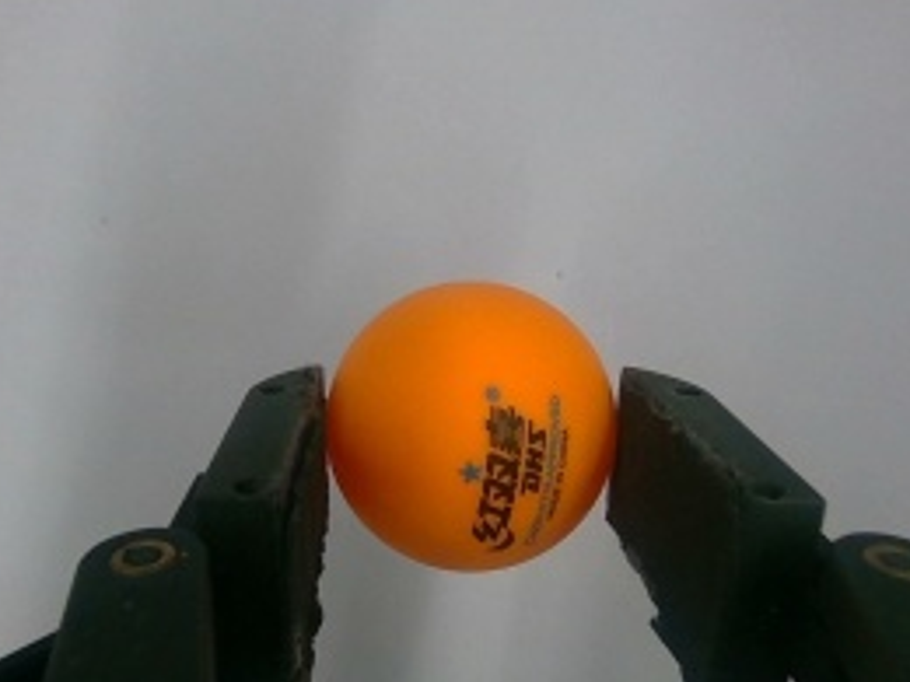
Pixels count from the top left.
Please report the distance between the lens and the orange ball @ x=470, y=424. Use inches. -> 3.0 inches.
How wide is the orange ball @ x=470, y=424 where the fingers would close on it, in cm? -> 3.3 centimetres.
